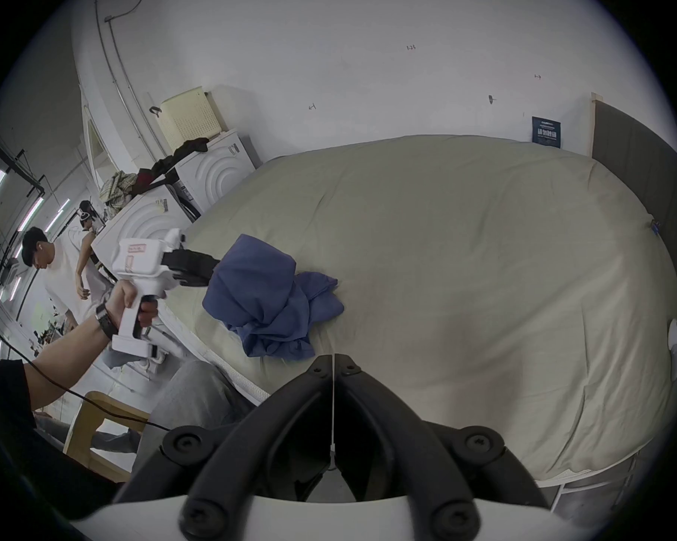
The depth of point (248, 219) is 27 inches.
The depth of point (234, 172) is 50 inches.
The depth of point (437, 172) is 21 inches.
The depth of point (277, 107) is 42 inches.
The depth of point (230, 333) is 15 inches.
